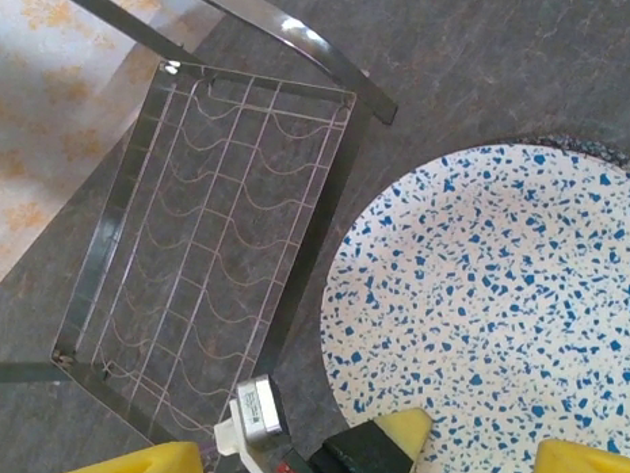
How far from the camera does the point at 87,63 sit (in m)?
0.660

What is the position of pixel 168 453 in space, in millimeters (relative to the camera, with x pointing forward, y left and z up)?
(85, 23, -35)

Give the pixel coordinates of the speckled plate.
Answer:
[525,324]

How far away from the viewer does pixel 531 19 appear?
450mm

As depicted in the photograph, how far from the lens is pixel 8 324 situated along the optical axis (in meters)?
0.813

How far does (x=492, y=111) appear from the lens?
45.3 cm

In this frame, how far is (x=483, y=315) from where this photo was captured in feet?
1.219

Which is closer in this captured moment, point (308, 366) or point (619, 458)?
point (619, 458)

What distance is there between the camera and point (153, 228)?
0.621 metres

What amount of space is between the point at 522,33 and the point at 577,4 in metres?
0.048

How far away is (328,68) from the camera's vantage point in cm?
42.8

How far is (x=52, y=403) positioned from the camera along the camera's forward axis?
0.719m

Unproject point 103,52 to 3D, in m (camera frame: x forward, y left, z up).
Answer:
(0.658, 0.246, 0.215)

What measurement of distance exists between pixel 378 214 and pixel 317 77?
229 mm

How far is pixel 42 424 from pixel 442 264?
23.94 inches

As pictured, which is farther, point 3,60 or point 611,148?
point 3,60

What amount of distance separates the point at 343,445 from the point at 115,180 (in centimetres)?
44.5

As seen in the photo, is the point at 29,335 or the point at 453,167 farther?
the point at 29,335
